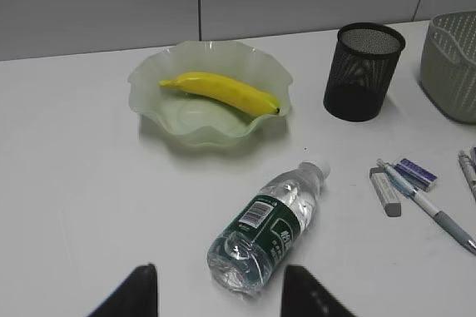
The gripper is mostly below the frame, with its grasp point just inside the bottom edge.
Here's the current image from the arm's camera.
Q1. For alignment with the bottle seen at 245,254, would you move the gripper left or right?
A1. Right

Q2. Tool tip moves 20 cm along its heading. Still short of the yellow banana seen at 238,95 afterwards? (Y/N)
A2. Y

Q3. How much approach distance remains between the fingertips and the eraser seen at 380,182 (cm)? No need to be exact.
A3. 34 cm

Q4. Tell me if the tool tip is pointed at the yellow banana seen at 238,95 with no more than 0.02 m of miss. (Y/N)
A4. N

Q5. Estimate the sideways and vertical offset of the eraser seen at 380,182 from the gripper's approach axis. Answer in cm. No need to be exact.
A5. Right: 19 cm; down: 9 cm

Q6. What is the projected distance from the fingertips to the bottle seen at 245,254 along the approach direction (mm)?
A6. 207 mm

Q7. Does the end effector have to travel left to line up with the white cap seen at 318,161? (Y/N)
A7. N

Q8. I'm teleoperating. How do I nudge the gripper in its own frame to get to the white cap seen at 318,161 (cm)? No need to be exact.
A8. Right: 12 cm; down: 7 cm; forward: 34 cm

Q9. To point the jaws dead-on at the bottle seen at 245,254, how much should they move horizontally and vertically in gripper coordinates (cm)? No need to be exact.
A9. Right: 3 cm; down: 11 cm

